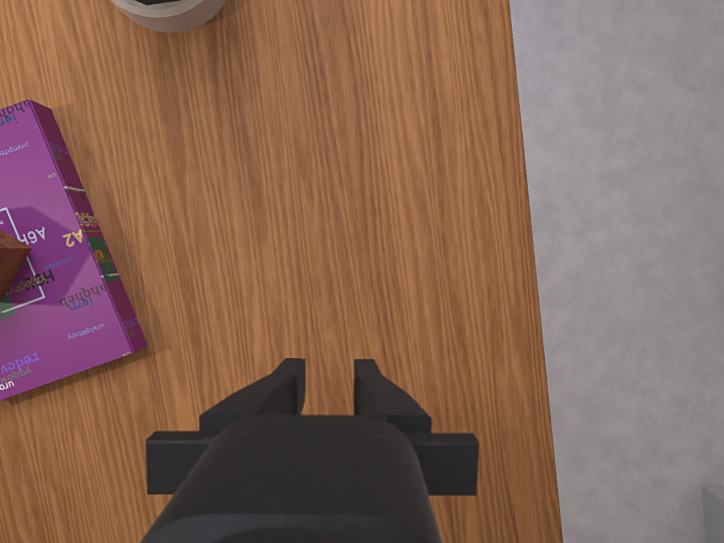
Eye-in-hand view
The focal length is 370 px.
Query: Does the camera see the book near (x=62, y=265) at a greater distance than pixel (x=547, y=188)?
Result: no
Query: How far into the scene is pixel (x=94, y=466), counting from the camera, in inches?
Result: around 11 inches
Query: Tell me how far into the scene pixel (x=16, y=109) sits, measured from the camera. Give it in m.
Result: around 0.24 metres
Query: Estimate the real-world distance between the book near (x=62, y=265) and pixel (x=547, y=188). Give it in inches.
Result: around 46 inches
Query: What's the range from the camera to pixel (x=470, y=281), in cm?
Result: around 27 centimetres
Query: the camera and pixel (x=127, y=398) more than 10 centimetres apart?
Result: yes
